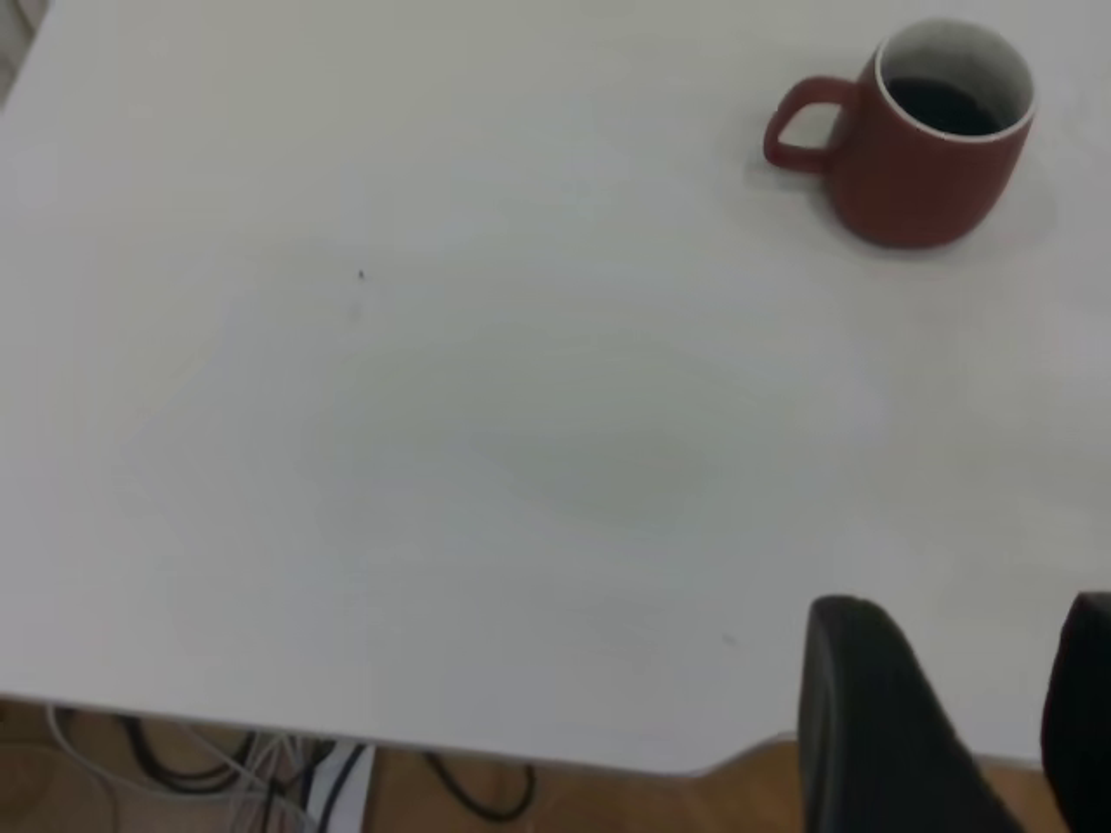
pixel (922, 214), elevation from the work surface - 33 millimeters
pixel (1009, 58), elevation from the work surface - 81 millimeters
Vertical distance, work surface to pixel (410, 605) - 0 millimeters
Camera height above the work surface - 458 millimeters
